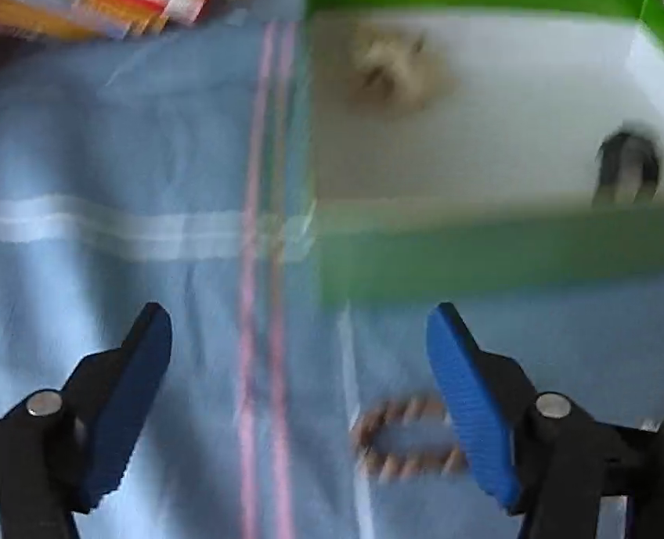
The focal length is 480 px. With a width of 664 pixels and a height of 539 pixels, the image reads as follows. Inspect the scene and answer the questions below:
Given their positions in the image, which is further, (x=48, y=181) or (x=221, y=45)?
(x=221, y=45)

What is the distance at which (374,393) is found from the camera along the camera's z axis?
0.667 feet

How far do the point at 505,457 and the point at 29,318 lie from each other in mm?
238

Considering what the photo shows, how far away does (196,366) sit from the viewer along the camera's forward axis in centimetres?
20.9

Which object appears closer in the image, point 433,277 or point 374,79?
point 433,277

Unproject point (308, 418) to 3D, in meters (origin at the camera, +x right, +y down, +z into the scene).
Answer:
(-0.009, 0.064, 0.198)

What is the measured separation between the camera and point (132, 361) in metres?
0.09

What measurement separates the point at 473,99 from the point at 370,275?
6.68 inches

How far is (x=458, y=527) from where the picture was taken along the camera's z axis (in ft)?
0.56

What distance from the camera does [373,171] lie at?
26.1 cm

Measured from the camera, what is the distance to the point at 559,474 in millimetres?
63

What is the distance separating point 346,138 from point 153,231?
123mm

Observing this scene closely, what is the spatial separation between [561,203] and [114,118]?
0.28 m

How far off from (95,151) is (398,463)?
256 millimetres

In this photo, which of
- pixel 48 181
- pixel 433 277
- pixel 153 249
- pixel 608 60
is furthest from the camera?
pixel 608 60

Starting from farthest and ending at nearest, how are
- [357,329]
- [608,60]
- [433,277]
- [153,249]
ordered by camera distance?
[608,60] → [153,249] → [357,329] → [433,277]

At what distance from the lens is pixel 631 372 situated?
0.653ft

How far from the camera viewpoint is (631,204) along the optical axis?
162mm

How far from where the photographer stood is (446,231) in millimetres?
170

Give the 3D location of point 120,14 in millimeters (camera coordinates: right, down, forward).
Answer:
(-174, -205, 327)

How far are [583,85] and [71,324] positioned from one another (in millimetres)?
367

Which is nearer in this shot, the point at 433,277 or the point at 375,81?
the point at 433,277

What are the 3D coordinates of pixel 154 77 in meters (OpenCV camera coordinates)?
(-0.131, -0.139, 0.317)
